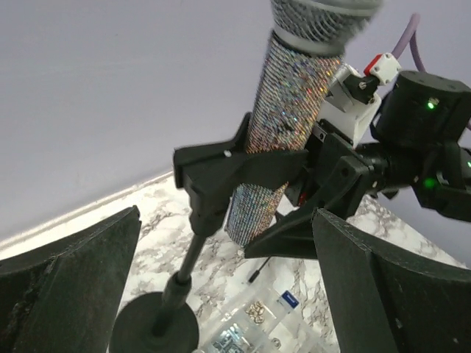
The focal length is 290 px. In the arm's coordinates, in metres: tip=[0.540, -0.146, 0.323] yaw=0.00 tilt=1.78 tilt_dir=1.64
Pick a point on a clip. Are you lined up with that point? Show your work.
Clip: at (221, 169)
Going straight down, the gripper lands: below the image
Error right in the image ≈ -0.004 m
Error up in the image ≈ 0.037 m
Image right, in the arm's axes = (cos(yaw), sin(yaw)) = (cos(0.00), sin(0.00)) = (1.000, 0.000)
Image up, in the arm's axes = (-sin(yaw), cos(yaw)) = (0.000, 1.000)
Move = error right × image right + error up × image up = -0.004 × (1.000, 0.000) + 0.037 × (0.000, 1.000) = (-0.004, 0.037) m
Target = tip + move = (0.540, -0.146) + (-0.004, 0.037) = (0.536, -0.109) m
Length of the move = √((-0.004)² + 0.037²) = 0.037 m
Lined up (within 0.02 m)? 0.037 ≥ 0.02, so no
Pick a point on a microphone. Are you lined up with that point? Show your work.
Microphone: at (283, 132)
Going straight down, the gripper lands: below the image
Error right in the image ≈ 0.026 m
Error up in the image ≈ 0.050 m
Image right, in the arm's axes = (cos(yaw), sin(yaw)) = (cos(0.00), sin(0.00)) = (1.000, 0.000)
Image up, in the arm's axes = (-sin(yaw), cos(yaw)) = (0.000, 1.000)
Move = error right × image right + error up × image up = 0.026 × (1.000, 0.000) + 0.050 × (0.000, 1.000) = (0.026, 0.050) m
Target = tip + move = (0.540, -0.146) + (0.026, 0.050) = (0.566, -0.096) m
Length of the move = √(0.026² + 0.050²) = 0.056 m
Lined up (within 0.02 m)? 0.056 ≥ 0.02, so no
